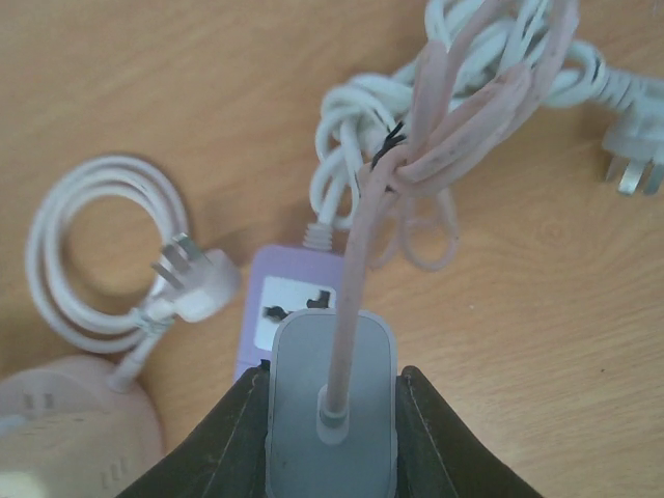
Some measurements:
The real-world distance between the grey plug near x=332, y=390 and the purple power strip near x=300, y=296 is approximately 10.0 centimeters.
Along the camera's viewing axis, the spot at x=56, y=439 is 16.7 centimeters out.
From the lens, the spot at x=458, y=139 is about 6.9 centimeters away.
